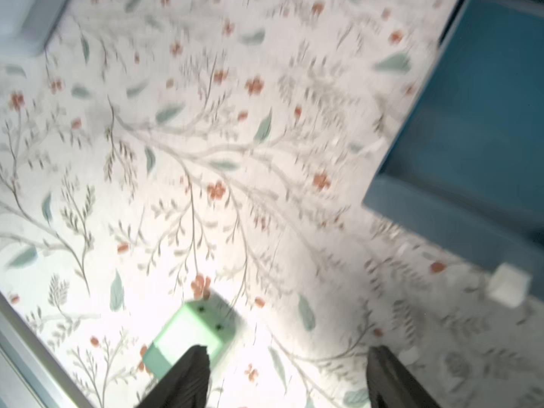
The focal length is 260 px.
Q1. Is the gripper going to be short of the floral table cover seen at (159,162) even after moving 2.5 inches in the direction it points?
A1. yep

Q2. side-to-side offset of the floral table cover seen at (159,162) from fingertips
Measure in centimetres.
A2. 12.3 centimetres left

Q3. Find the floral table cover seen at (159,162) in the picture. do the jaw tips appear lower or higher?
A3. lower

